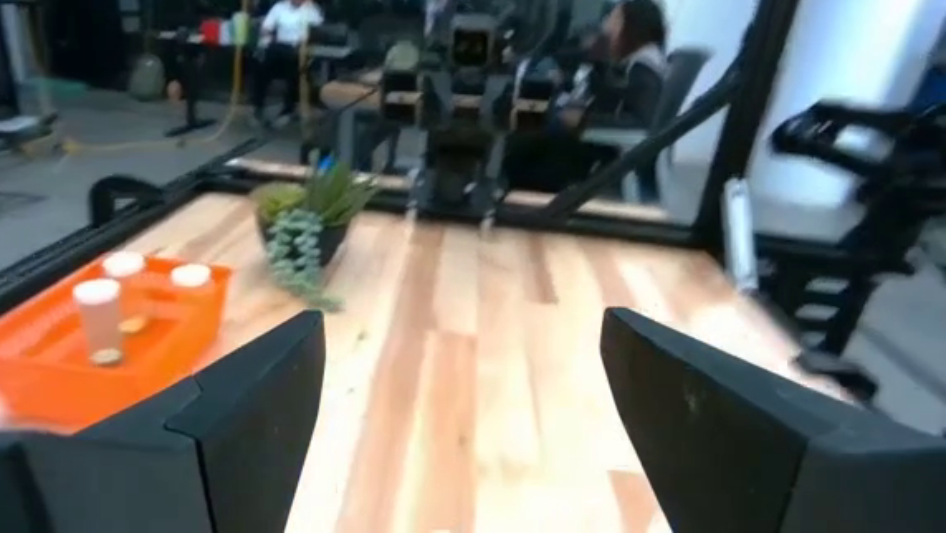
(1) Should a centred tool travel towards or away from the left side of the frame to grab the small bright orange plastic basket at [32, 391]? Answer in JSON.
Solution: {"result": "towards"}
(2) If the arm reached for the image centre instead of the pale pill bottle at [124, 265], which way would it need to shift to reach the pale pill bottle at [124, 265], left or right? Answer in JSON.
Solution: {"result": "left"}
